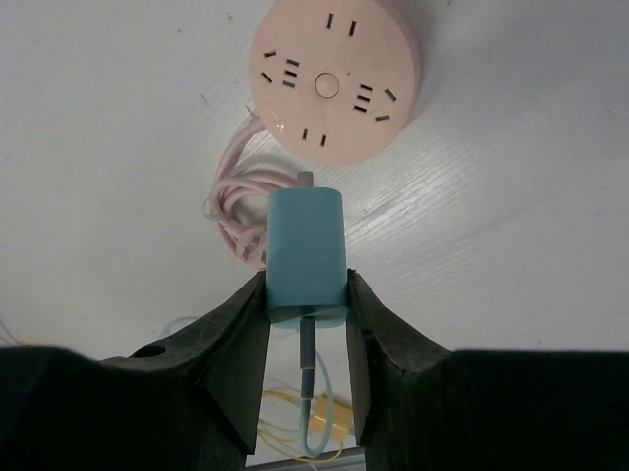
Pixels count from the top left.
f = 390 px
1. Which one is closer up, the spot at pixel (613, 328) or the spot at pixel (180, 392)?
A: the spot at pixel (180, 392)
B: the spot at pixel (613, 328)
A
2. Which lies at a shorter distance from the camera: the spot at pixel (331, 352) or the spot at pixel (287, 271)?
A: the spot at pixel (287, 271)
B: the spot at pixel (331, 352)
A
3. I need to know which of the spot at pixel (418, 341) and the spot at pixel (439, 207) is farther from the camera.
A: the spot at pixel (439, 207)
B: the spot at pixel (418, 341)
A
